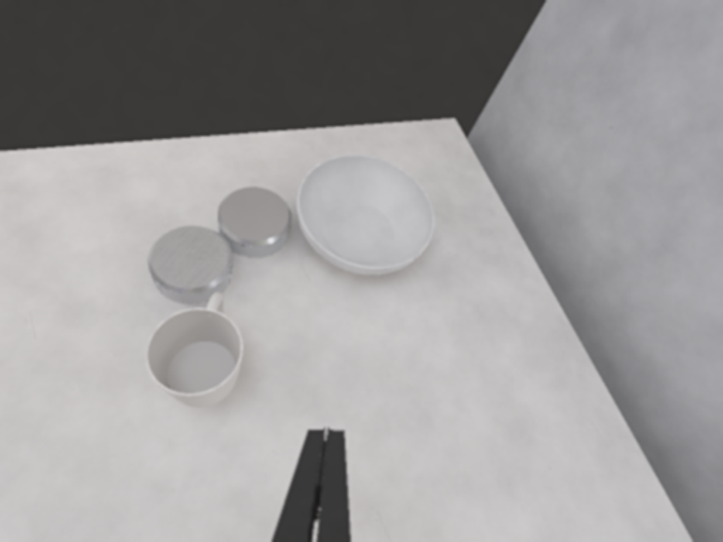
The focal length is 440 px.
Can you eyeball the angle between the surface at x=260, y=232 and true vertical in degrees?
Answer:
90
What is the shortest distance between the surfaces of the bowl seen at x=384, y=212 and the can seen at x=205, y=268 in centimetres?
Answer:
8
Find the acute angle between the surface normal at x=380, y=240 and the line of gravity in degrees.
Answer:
0
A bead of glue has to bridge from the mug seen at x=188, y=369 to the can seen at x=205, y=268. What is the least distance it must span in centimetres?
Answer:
2
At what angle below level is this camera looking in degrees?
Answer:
58
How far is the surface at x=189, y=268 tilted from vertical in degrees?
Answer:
90
